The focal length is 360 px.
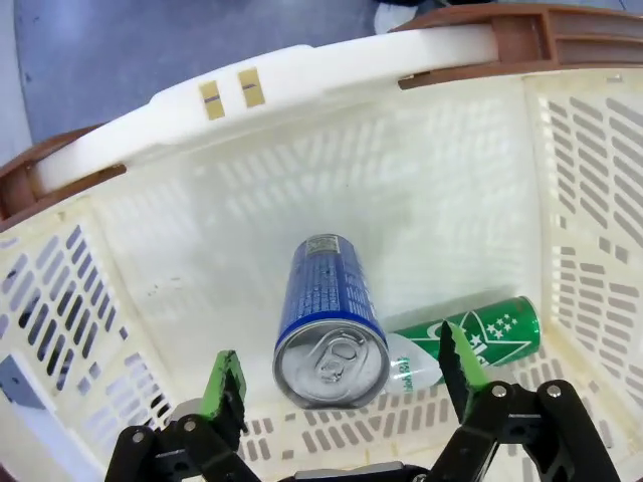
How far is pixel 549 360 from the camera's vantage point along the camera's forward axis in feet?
0.859

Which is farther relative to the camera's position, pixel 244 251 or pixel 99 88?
pixel 99 88

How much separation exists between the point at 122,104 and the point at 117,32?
252 mm

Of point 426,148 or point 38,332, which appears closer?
point 38,332

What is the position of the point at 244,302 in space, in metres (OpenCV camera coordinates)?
(-0.063, 0.045, 0.287)

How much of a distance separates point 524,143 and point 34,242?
14.23 inches

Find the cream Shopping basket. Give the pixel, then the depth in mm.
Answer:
(302, 181), 255 mm

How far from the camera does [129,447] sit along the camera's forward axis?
0.085 metres

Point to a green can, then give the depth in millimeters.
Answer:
(482,335), 254 millimeters

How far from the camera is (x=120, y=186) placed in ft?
0.824

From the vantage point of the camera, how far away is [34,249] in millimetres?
185

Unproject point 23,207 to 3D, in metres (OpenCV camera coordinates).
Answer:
(-0.066, -0.009, 0.061)

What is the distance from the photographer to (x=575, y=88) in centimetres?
17.8

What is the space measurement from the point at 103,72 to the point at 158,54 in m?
0.209

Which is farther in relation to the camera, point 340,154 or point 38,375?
point 340,154

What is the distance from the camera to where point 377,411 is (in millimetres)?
281

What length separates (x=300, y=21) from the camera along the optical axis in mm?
900

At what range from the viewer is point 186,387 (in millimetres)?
316

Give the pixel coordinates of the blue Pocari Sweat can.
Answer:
(330, 321)

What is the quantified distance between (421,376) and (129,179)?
0.268m
